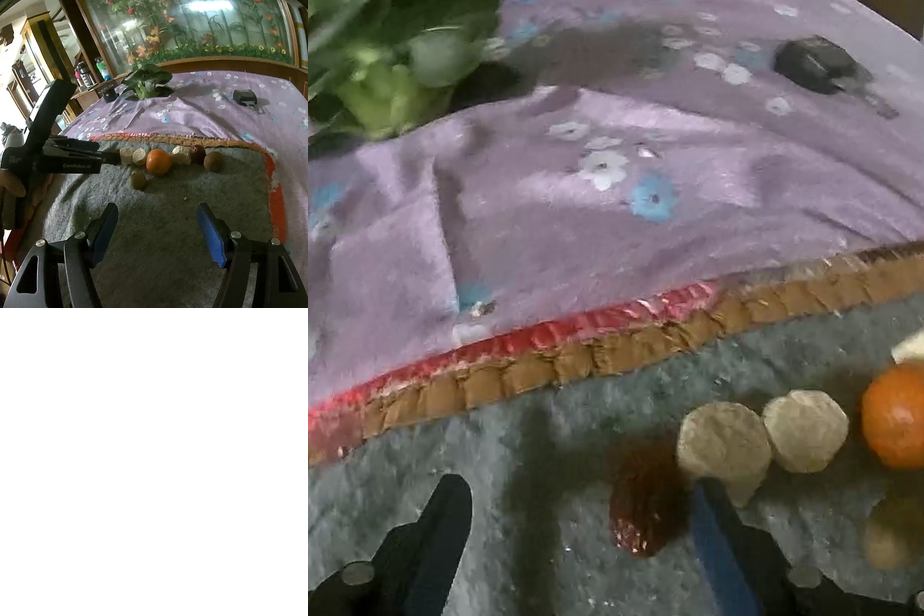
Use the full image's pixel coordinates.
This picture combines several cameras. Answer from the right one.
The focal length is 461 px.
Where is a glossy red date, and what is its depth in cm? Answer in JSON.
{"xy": [647, 510], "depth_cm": 12.1}
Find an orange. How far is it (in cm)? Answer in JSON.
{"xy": [910, 417], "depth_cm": 10.8}
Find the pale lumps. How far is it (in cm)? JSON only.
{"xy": [725, 446], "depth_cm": 12.2}
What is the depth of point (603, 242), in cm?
18.1
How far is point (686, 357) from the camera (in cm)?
14.8
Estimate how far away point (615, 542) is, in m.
0.126
